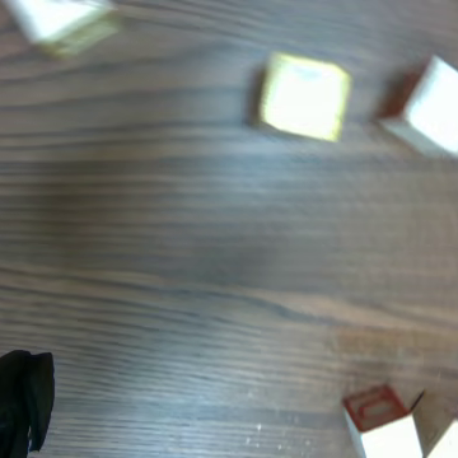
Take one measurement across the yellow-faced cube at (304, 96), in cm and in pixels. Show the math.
Actual size: about 3.1 cm
Endpoints: (297, 134), (312, 59)
Apparent size = sqrt((312 - 297)^2 + (134 - 59)^2) = 76 px
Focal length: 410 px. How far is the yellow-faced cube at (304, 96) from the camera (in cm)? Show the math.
Distance from the camera = focal length * actual size / apparent size = 410 * 3.1 / 76 = 16.7 cm
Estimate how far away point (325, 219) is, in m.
0.219
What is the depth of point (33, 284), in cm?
20.4
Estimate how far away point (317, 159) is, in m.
0.211
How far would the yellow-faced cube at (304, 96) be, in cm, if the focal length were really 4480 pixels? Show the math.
Distance from the camera = focal length * actual size / apparent size = 4480 * 3.1 / 76 = 182.7 cm
